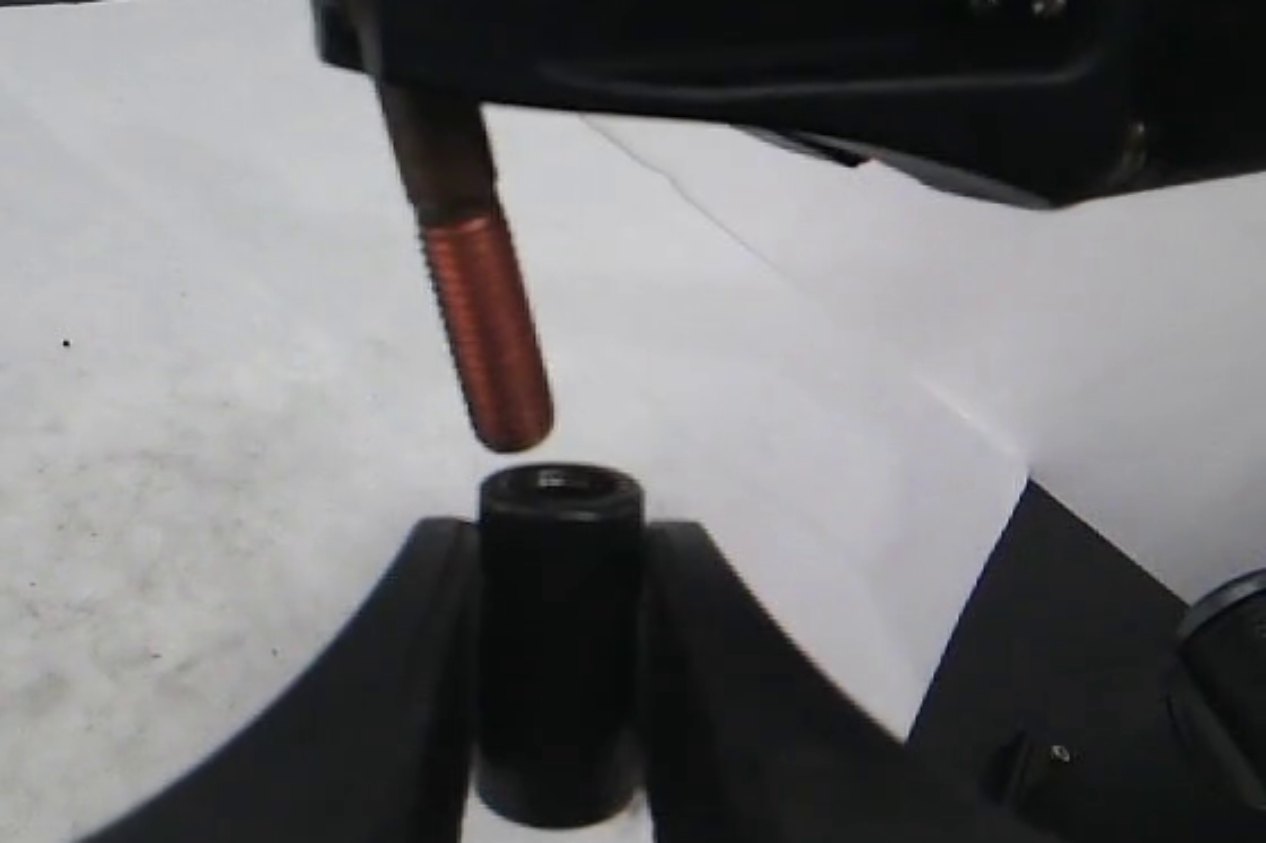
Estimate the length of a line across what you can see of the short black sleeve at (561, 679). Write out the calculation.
Actual size ≈ 3.4 cm
Opposite edges: (561, 464), (561, 828)
Size in the image = 828 − 464 = 364 px
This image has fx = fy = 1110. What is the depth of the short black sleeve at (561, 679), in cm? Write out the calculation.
Depth = focal length × actual size / size in the image = 1110 × 3.4 / 364 = 10.4 cm
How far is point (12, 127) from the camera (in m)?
0.54
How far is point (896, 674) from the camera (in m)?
0.53
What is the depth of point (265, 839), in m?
0.06
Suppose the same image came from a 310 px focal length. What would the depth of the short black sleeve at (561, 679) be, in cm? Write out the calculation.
Depth = focal length × actual size / size in the image = 310 × 3.4 / 364 = 2.9 cm
